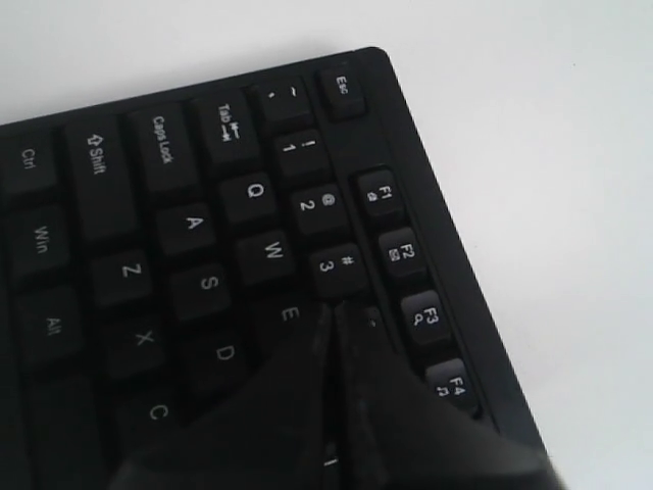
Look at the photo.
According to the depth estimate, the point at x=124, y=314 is 5.3 inches from the camera.
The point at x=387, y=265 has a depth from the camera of 5.6 inches.
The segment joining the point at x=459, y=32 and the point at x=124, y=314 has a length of 6.3 inches.
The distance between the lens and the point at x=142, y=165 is 5.8 inches.
